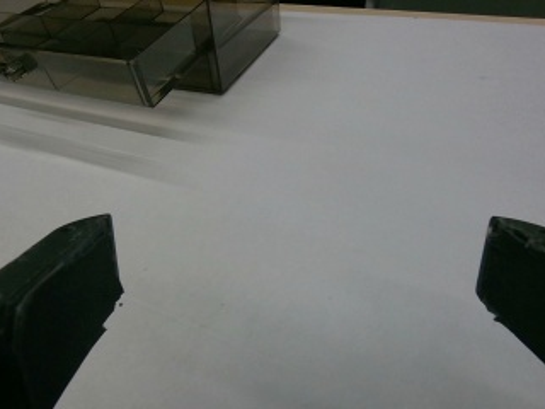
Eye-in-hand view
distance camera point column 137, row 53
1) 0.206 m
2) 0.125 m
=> 1) 0.206 m
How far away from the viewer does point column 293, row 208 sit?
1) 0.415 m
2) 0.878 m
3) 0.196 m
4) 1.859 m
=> 3) 0.196 m
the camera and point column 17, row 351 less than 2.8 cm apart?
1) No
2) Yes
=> 1) No
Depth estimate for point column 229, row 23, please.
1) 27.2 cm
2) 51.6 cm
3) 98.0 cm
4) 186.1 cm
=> 1) 27.2 cm
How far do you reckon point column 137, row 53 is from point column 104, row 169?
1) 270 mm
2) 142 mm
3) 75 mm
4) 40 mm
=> 3) 75 mm
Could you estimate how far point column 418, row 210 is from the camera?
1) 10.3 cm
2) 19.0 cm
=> 2) 19.0 cm
